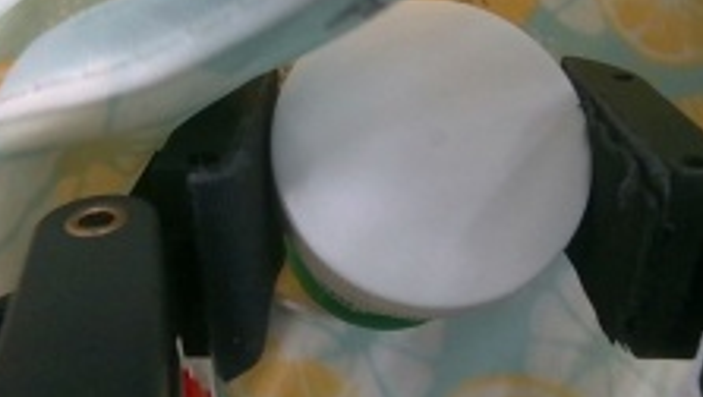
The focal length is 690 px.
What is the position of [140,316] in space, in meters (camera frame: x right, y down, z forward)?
(-0.019, 0.011, 0.062)

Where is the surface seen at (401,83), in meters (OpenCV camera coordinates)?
(0.006, -0.014, 0.085)

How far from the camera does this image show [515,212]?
81 millimetres

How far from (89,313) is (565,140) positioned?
0.058 m

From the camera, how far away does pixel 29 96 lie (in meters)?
0.079

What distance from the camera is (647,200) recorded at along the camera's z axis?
2.90 inches

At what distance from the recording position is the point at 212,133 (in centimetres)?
8.0

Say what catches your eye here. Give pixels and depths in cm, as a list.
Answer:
- white jar [427,178]: 8.0 cm

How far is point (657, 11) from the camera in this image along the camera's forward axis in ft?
0.668

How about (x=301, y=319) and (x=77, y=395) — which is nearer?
(x=77, y=395)

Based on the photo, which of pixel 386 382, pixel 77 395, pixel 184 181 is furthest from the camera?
pixel 386 382

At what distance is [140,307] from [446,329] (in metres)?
0.116

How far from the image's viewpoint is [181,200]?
75 mm

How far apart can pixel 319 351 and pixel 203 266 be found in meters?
0.094

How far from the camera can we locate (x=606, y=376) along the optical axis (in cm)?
16.9

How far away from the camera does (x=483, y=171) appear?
8.1cm

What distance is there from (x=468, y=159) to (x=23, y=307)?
0.162ft

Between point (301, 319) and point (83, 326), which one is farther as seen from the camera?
point (301, 319)
